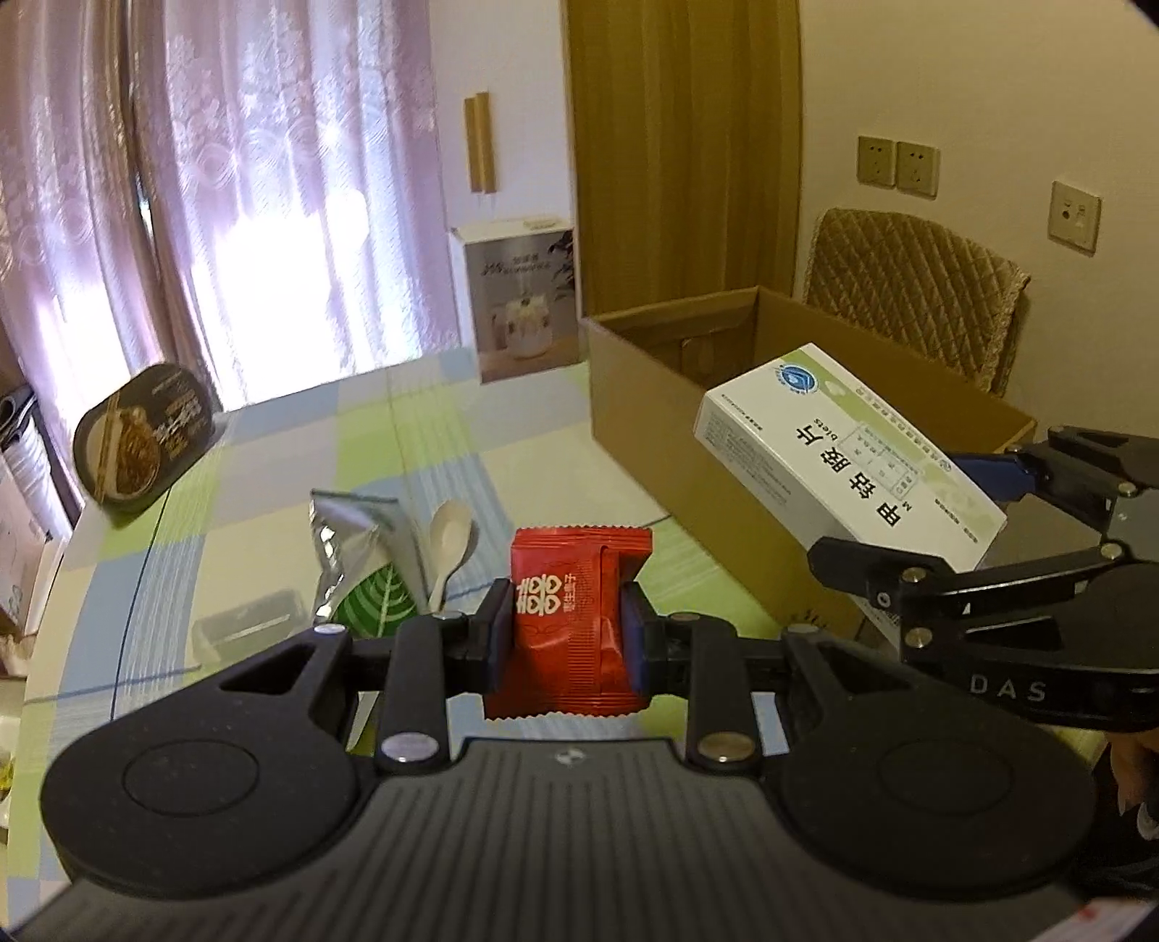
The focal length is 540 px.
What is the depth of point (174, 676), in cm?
30.1
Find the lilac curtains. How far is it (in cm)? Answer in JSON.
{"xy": [254, 182], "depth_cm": 111.1}
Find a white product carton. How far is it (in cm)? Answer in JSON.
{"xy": [521, 296], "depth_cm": 61.5}
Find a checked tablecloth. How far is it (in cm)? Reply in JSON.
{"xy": [290, 448], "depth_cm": 55.6}
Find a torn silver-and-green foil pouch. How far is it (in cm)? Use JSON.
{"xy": [361, 557], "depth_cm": 34.4}
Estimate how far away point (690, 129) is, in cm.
74.3
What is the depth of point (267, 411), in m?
0.635
